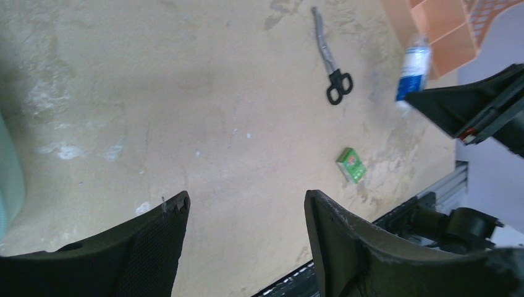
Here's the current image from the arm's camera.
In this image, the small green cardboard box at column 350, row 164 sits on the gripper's right.
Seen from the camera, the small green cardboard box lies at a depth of 17.5 inches.
